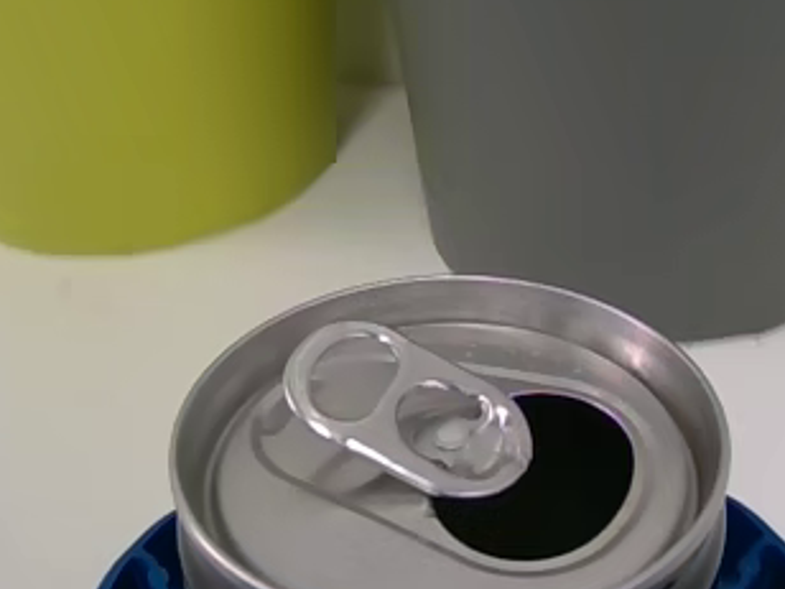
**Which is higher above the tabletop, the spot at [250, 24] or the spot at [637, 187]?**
The spot at [250, 24] is higher.

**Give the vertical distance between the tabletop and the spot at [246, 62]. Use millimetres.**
It's 68 mm up.

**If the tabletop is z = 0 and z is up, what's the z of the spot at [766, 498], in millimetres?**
It's 0 mm up.

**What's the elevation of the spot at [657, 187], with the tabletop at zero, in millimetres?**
Its height is 59 mm.

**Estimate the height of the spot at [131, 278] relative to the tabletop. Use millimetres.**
It's 0 mm up.

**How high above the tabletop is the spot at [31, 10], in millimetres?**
Its height is 100 mm.

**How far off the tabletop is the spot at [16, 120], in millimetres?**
It's 59 mm up.

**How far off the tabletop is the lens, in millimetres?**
The camera is at 197 mm.

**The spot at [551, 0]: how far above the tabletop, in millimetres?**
Its height is 115 mm.

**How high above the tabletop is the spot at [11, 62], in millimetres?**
It's 81 mm up.

